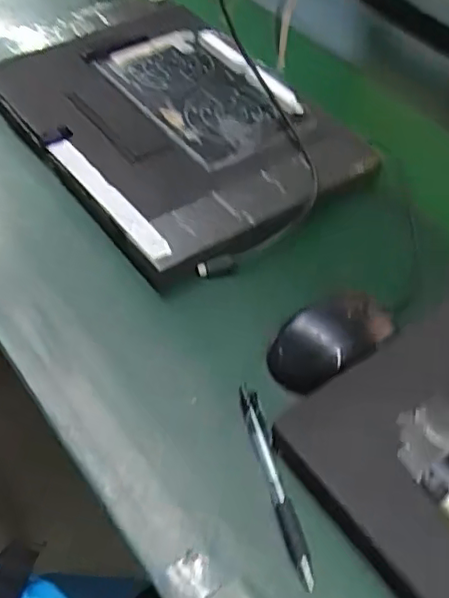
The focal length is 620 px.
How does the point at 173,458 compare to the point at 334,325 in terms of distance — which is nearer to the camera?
the point at 173,458

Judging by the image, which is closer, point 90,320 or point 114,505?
point 114,505

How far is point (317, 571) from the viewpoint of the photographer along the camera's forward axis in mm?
379

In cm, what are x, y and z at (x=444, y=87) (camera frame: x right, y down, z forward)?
(30.1, -28.9, 86.2)

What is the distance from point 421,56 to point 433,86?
0.044 meters

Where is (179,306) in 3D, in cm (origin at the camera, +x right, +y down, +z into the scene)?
(-3.6, 0.6, 49.7)

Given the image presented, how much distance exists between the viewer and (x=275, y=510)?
40.4 cm

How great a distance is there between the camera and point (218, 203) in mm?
540

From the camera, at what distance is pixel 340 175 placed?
585 millimetres

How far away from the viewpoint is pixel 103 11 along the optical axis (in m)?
0.713

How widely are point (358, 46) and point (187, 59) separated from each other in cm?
33.7

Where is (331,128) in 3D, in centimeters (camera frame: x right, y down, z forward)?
(10.3, -16.4, 60.4)

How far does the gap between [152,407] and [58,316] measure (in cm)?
10.2

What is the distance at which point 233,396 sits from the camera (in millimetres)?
450

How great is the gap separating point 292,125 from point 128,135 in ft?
0.511

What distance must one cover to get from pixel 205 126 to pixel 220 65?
0.353 ft

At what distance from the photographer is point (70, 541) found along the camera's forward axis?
3.064 feet

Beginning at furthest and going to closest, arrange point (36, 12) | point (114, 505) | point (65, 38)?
point (36, 12) → point (65, 38) → point (114, 505)

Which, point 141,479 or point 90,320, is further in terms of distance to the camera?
point 90,320

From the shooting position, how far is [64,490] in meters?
0.960

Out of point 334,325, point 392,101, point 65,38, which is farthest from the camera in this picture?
point 392,101

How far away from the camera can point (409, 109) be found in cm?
84.3

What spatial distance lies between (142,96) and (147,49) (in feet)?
0.275
